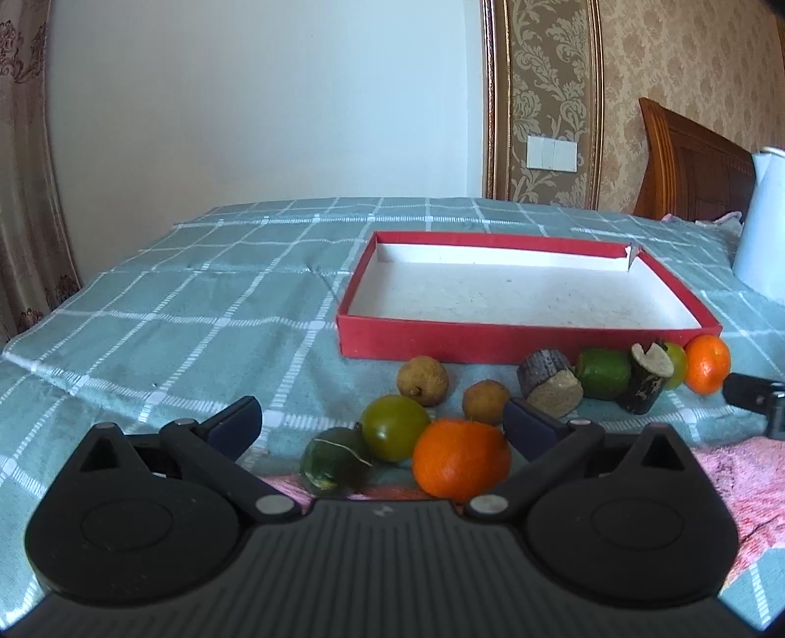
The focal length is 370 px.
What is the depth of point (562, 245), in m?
0.38
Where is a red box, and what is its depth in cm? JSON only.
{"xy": [456, 293], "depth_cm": 32.9}
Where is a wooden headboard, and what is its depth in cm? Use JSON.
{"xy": [680, 175], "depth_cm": 87.3}
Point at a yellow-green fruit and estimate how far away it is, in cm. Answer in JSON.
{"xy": [393, 421], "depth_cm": 16.0}
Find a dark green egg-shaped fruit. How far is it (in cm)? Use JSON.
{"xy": [336, 464], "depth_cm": 13.5}
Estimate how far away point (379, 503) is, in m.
0.06
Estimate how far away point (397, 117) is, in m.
0.84
